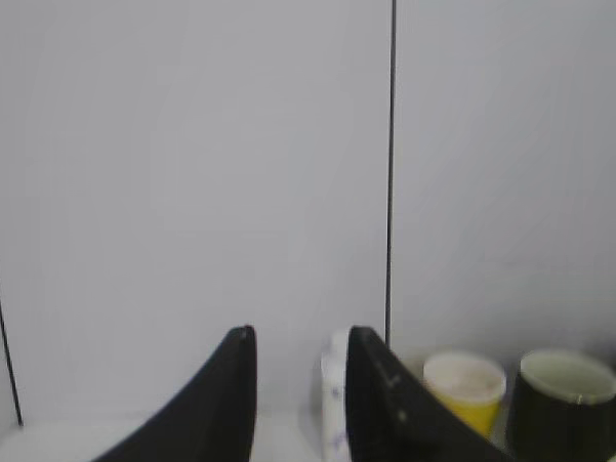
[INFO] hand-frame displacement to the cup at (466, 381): Right by 16.7 centimeters, down by 24.0 centimeters, forward by 30.3 centimeters
